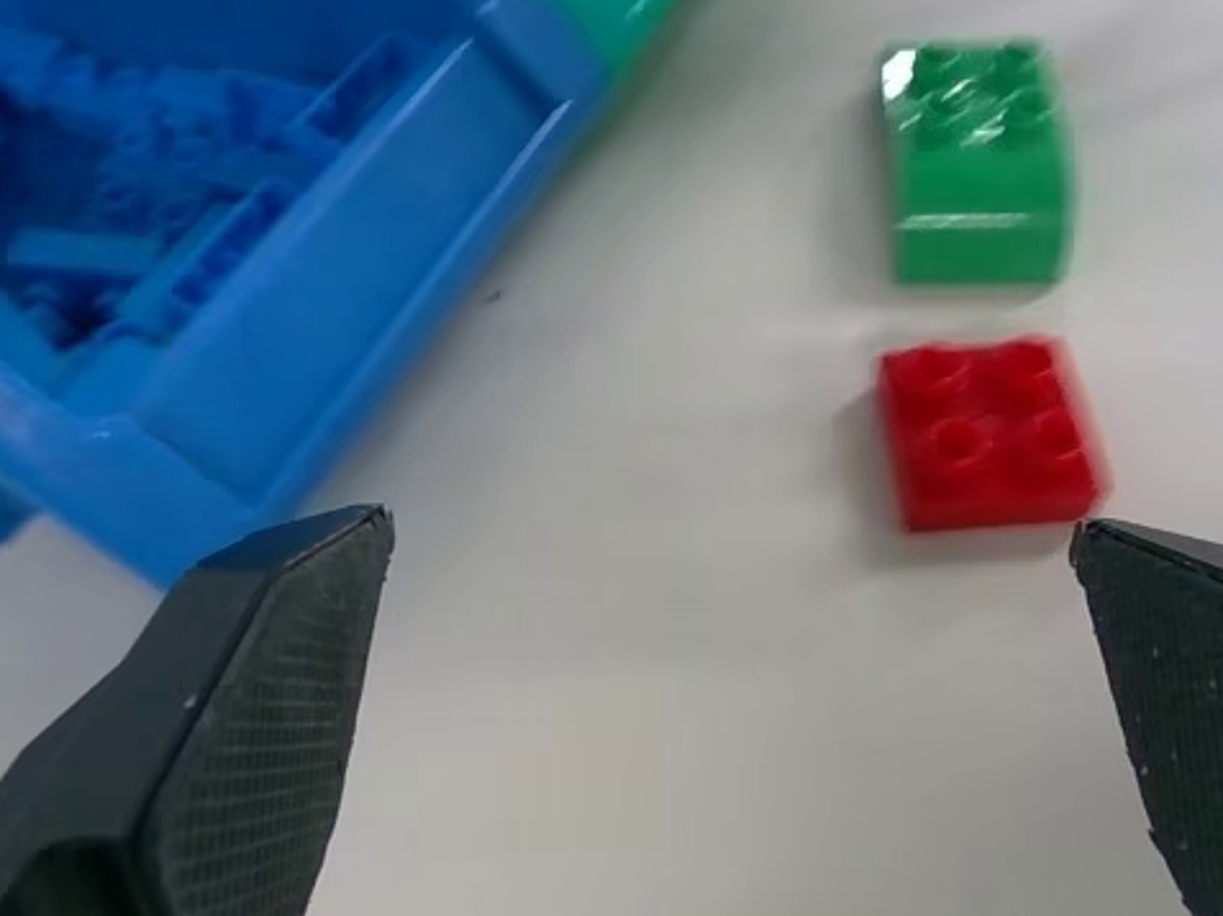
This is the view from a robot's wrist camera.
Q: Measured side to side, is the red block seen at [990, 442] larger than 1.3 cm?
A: Yes.
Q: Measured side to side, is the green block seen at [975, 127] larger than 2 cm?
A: Yes.
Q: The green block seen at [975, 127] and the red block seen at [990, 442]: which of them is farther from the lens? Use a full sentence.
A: Of the green block seen at [975, 127] and the red block seen at [990, 442], the one farther from the camera is the green block.
